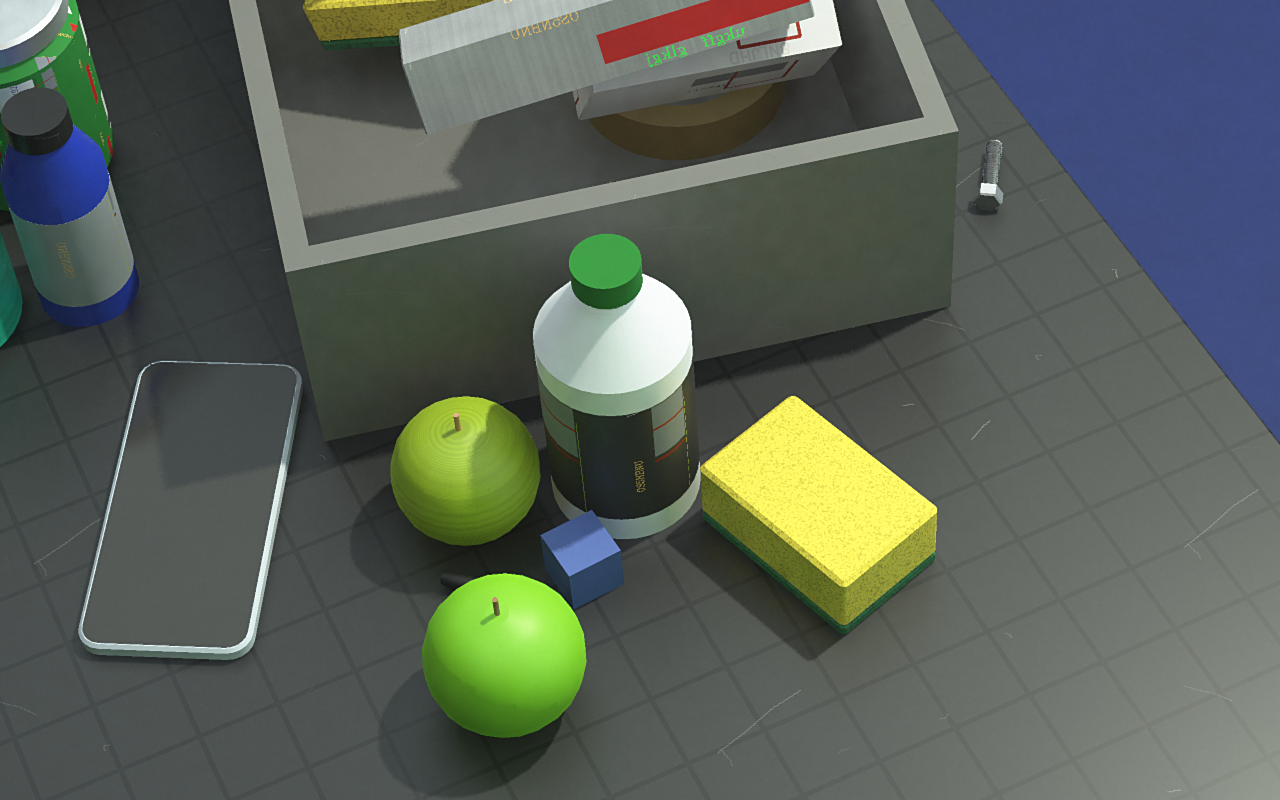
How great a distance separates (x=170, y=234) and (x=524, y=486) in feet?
0.871

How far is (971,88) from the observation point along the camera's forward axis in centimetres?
146.7

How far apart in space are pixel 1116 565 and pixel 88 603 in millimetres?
452

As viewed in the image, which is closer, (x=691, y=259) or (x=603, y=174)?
(x=691, y=259)

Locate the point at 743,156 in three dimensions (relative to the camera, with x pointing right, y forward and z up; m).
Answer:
(0.045, 1.284, 0.107)

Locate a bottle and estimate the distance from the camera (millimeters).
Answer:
(65, 212), 1340 millimeters

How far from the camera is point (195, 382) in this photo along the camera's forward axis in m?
1.367

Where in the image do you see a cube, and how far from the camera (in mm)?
(582, 559), 1272 mm

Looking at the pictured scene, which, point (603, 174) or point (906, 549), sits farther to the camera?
point (603, 174)

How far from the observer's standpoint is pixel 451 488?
1267 millimetres

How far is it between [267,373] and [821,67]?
32.6 centimetres

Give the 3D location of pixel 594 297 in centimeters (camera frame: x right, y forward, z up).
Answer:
(-1.9, 120.7, 4.2)

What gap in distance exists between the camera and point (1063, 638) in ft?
4.146

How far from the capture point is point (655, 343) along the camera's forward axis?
122.6 cm

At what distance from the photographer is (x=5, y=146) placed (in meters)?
1.406

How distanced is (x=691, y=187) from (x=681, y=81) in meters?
0.114

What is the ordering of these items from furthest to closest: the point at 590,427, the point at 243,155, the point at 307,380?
the point at 243,155 → the point at 307,380 → the point at 590,427

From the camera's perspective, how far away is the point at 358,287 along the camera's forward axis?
127.6 cm

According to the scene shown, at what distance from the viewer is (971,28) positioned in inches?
101.26
